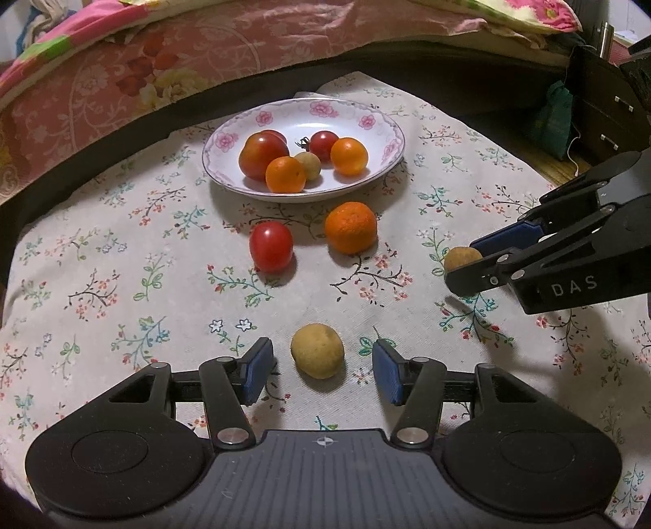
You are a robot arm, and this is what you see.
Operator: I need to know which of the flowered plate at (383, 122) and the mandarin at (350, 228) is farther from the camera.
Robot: the flowered plate
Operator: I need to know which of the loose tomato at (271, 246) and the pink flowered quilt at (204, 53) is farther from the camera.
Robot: the pink flowered quilt
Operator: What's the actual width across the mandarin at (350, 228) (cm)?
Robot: 3.6 centimeters
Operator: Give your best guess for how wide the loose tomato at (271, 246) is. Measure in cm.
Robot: 2.9 centimeters
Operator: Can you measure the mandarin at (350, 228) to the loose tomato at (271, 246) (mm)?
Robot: 52 millimeters
